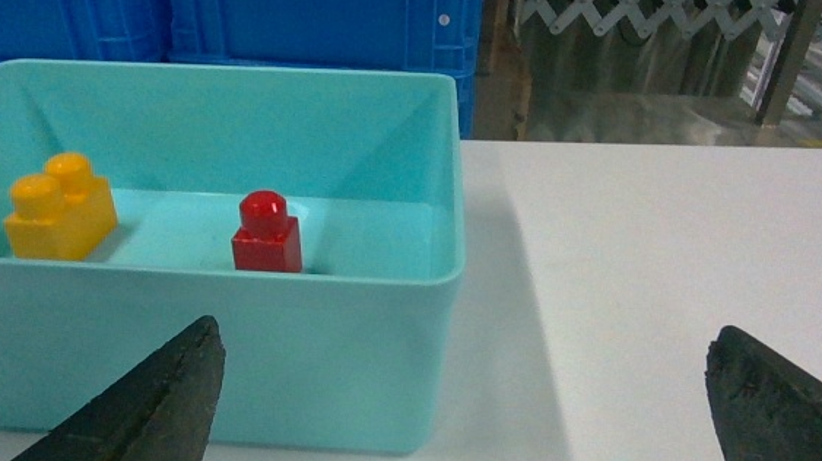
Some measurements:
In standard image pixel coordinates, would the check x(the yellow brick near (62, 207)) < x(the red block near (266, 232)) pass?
yes
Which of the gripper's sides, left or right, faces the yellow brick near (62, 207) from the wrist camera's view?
left
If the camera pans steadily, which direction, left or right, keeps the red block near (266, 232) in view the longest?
left
